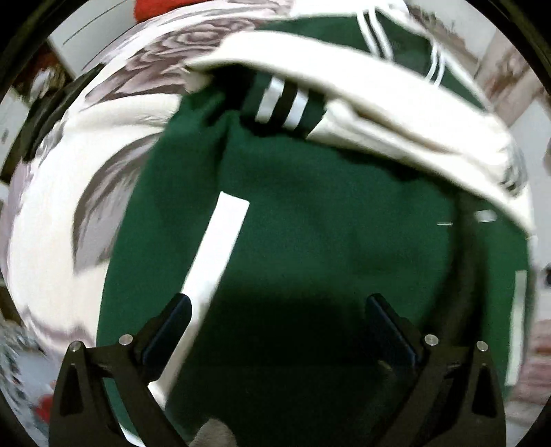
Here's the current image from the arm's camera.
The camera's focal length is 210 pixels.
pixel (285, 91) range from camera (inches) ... 5
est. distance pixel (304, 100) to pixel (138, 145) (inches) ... 7
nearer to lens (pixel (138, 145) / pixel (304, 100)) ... pixel (304, 100)
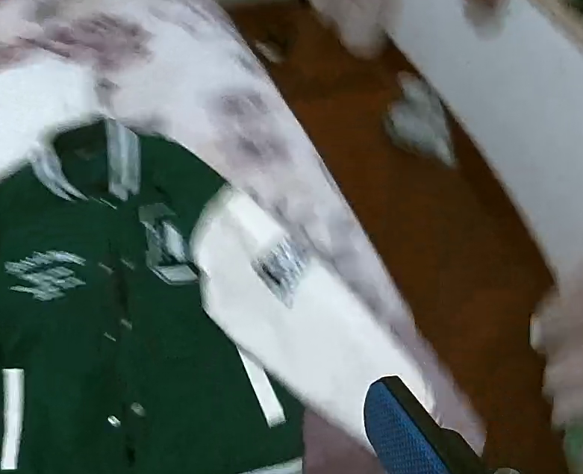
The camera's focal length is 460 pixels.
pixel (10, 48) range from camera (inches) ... 36
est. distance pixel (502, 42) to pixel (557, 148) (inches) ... 13
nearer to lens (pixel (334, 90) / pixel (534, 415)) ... pixel (534, 415)
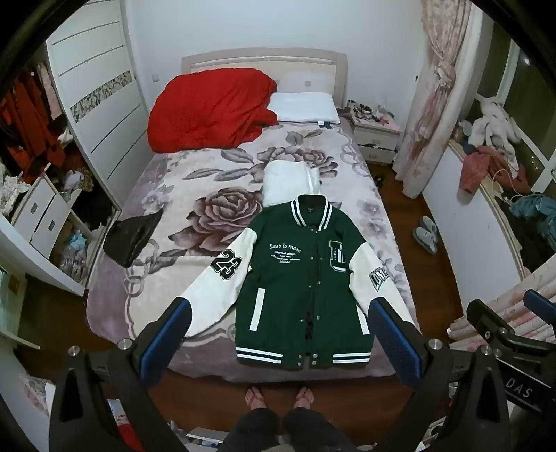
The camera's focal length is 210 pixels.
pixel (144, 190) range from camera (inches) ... 40
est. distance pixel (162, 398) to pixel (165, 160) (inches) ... 55
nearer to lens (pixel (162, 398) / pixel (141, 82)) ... pixel (162, 398)
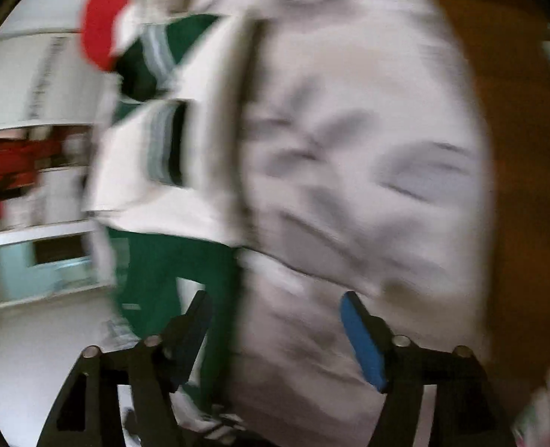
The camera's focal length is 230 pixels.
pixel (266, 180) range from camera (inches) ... 8
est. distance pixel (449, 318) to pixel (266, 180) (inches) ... 7
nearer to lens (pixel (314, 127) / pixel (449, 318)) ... pixel (449, 318)
